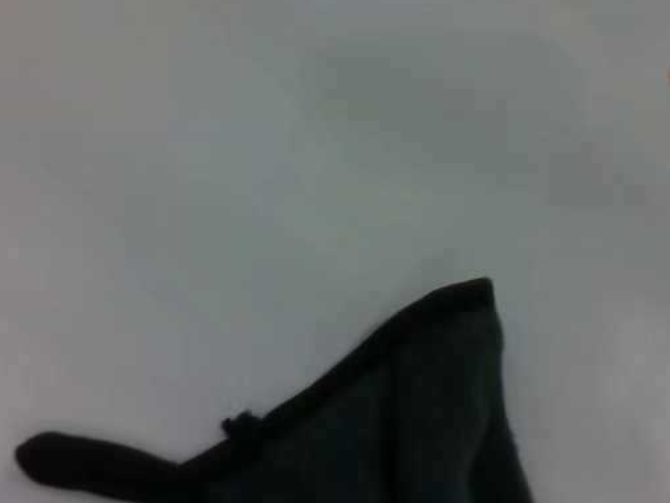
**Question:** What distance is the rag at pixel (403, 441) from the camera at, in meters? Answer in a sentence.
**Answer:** Along the camera's viewing axis, the rag at pixel (403, 441) is 0.239m out.

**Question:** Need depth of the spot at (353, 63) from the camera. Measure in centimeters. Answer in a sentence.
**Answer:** Looking through the camera, the spot at (353, 63) is about 30.8cm away.

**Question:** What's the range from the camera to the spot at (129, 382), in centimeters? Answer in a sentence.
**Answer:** The camera sees the spot at (129, 382) at a depth of 24.6cm.

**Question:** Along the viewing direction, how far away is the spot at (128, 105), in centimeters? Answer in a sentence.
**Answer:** Relative to the camera, the spot at (128, 105) sits at a depth of 29.1cm.

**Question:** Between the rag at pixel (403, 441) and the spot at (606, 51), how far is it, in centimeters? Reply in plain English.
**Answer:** Straight-line distance, the spot at (606, 51) to the rag at pixel (403, 441): 18.1cm.

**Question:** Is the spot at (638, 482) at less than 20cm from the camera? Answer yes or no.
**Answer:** No.

